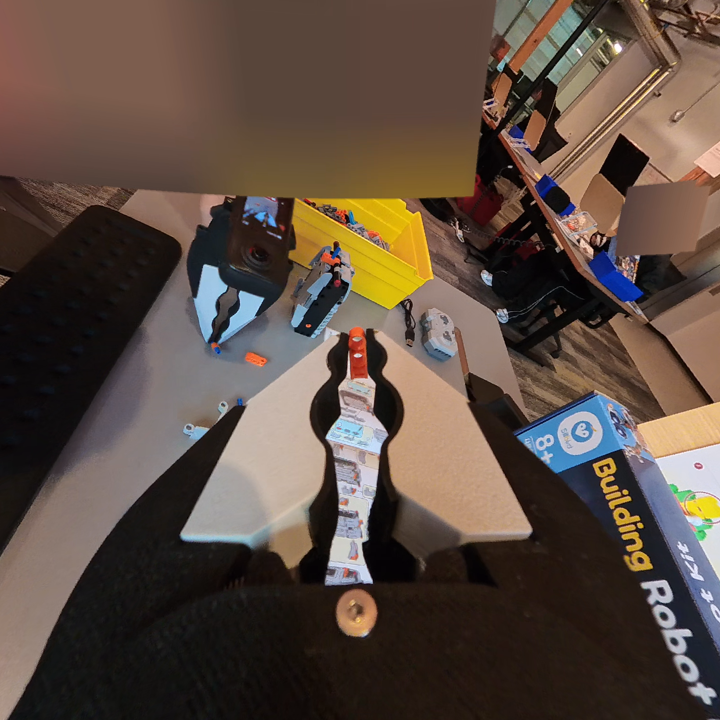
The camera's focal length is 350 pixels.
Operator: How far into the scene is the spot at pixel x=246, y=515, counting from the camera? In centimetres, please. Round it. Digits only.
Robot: 7
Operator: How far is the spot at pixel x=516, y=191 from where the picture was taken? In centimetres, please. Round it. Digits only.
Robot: 386
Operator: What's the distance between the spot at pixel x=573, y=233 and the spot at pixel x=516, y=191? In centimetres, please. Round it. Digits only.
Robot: 185
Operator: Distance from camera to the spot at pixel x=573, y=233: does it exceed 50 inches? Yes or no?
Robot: Yes
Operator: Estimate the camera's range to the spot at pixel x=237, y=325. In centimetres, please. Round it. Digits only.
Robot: 38
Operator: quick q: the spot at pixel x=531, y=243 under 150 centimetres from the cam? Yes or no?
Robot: No
